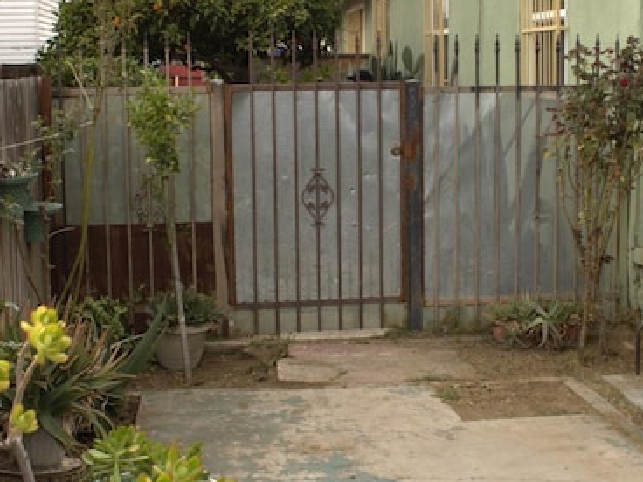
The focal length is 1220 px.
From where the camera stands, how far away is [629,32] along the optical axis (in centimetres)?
827

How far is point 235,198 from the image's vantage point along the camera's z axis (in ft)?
27.6

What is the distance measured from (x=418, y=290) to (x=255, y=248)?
3.88ft

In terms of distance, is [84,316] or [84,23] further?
[84,23]

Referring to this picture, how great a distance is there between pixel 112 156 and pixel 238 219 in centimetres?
95

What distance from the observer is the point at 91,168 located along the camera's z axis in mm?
8251

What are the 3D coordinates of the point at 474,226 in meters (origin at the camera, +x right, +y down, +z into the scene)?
(1.08, -0.10, 8.62)

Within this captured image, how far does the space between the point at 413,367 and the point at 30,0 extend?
43.7 ft

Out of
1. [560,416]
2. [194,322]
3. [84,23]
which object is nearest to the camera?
[560,416]

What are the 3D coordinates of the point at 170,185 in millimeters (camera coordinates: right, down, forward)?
(-980, -358, 8008)

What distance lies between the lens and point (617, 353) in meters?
8.01

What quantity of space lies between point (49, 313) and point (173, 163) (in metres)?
4.87

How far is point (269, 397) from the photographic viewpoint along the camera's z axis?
728 centimetres

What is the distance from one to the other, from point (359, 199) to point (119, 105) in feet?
5.73

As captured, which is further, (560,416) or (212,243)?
(212,243)

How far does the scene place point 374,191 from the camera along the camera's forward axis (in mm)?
8534

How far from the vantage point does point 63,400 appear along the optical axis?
5390 mm

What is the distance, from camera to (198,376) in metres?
7.83

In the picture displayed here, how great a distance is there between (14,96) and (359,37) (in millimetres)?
18519

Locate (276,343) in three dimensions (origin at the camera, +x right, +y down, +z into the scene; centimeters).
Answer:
(-30, 70, 841)

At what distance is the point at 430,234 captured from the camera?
8.61 meters

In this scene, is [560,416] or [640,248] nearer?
[560,416]

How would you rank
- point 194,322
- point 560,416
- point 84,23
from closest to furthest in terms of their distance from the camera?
point 560,416 → point 194,322 → point 84,23
